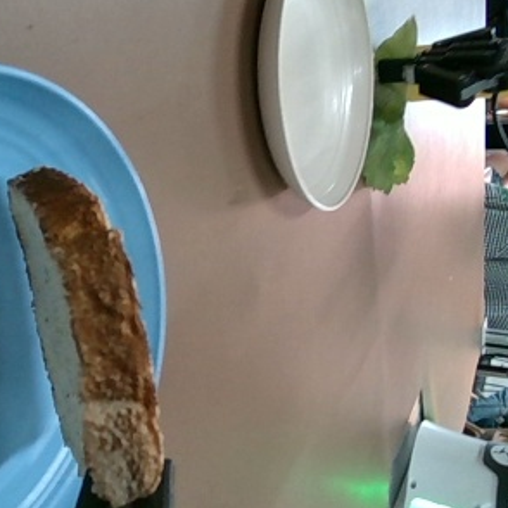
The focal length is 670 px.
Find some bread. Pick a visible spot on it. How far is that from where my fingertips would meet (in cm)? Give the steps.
Where the fingertips would meet: pixel (131, 498), depth ≈ 16.4 cm
Bread: pixel (92, 332), depth ≈ 13.3 cm
Forward = object depth - fingertip depth = 13.3 - 16.4 = -3.1 cm
Right of the fingertips ≈ -0.6 cm
Down from the fingertips ≈ -4.5 cm
Total distance = sqrt(forward^2 + right^2 + down^2) = sqrt((-3.1)^2 + (-0.6)^2 + (-4.5)^2) = 5.5 cm
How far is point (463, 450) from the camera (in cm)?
85.4
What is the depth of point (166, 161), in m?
0.362
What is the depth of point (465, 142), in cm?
118.8
